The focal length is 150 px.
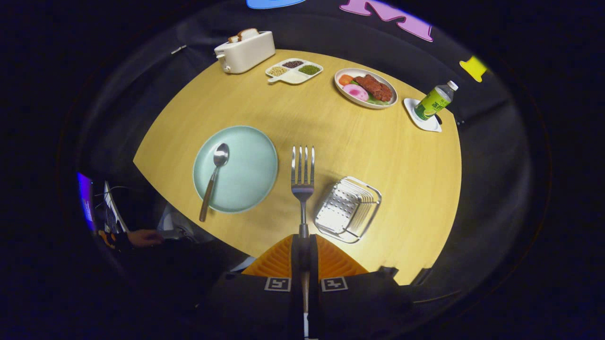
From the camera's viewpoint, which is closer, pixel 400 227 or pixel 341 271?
pixel 341 271

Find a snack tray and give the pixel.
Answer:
(294, 71)

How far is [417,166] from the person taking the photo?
32.6cm

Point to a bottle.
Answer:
(435, 100)

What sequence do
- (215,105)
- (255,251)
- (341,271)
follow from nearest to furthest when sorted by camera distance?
(341,271), (255,251), (215,105)

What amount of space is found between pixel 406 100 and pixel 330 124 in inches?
12.07

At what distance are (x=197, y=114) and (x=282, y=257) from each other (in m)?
0.52

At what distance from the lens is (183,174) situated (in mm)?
320

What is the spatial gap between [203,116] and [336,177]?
43.2 centimetres

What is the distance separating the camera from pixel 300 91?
1.253 ft

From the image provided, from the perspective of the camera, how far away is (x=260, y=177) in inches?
12.27

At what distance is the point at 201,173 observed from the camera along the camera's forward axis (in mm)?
304

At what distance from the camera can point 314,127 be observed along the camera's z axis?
350mm

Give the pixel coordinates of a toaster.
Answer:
[246, 51]

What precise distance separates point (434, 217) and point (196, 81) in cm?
103.4

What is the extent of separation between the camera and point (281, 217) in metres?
0.30

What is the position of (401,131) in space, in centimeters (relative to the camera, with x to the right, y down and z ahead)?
(26.0, -13.9, 35.0)

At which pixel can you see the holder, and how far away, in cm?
[348, 209], 30.0 cm

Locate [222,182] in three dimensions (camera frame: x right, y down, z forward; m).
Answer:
(-0.188, 0.016, 0.311)

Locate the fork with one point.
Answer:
(303, 190)

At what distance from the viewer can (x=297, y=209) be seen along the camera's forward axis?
0.30 metres

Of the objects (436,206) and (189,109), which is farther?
(189,109)

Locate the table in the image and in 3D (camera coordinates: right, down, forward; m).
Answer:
[359, 146], at (0.122, -0.079, 0.338)
